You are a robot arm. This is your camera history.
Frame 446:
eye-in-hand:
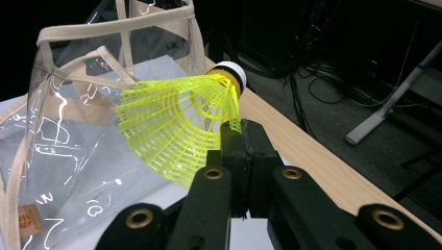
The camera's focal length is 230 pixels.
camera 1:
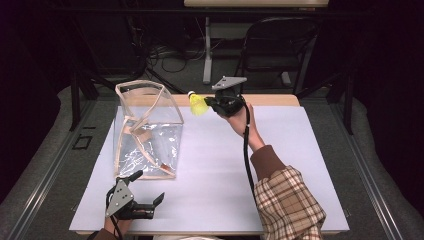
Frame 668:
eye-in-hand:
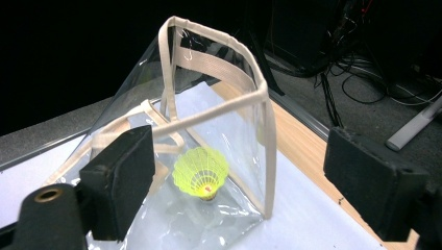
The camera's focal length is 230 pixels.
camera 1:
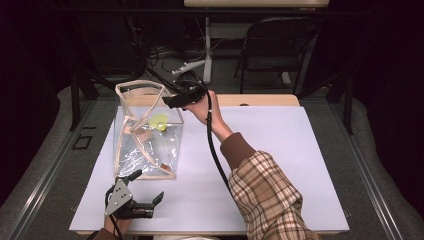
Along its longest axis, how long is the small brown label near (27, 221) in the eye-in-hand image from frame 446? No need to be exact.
About 3cm, I think.
